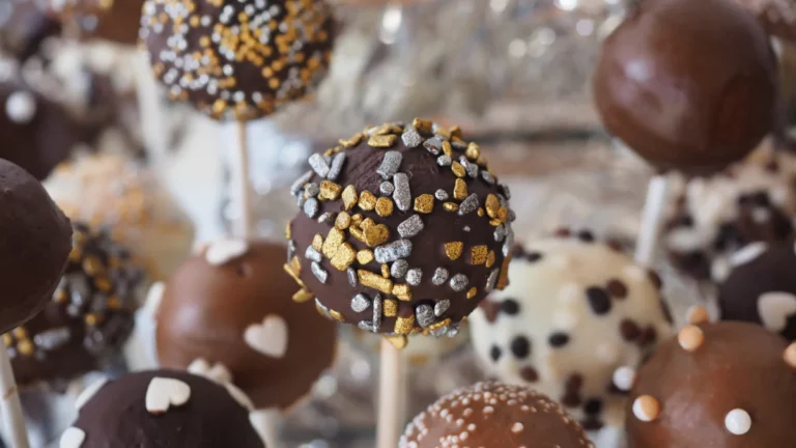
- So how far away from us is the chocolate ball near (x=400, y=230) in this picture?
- 187 millimeters
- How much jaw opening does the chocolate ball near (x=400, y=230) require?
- 40 millimeters
